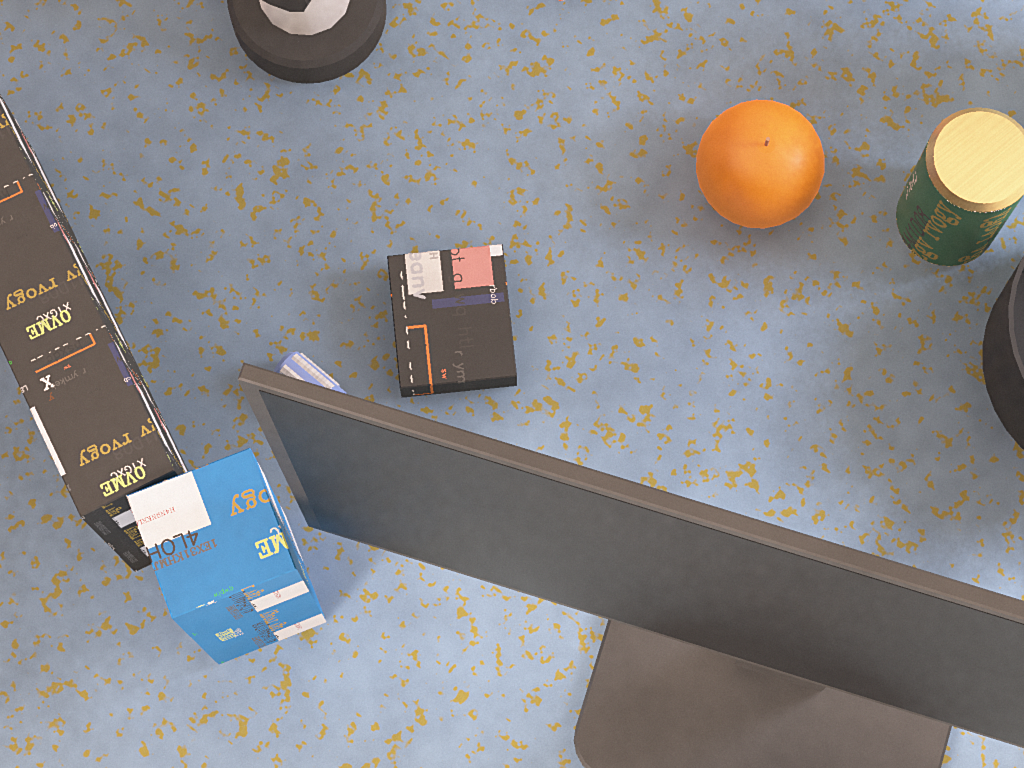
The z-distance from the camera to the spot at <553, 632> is 1.5 m.
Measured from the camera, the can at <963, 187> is 1.4 m away.
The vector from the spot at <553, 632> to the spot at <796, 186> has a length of 0.3 m.
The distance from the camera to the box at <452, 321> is 1.5 m.
